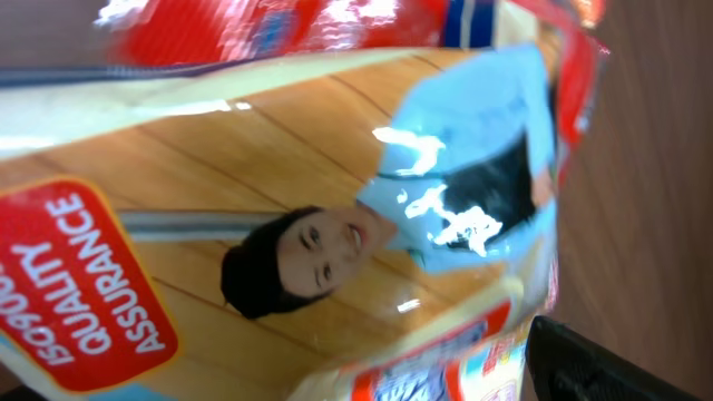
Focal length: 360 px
- Between the spot at (671,124) and the spot at (650,35), which is at greater depth?
- The spot at (671,124)
- Which is closest to the camera between the spot at (632,56) and the spot at (666,70)?
- The spot at (632,56)
- depth of the spot at (577,330)
- Roughly 24.2 cm
- Order the spot at (656,119) and the spot at (66,41) by distance to the camera: which is closest?
- The spot at (66,41)
- What's the distance between the spot at (577,330) and the spot at (632,56)?
- Roughly 19.5 cm
- From the spot at (671,124), how far is the spot at (666,70)?
- Roughly 4.9 cm
- Report the point-to-point distance between the spot at (656,119) and the spot at (650,35).
- Roughly 6.8 cm
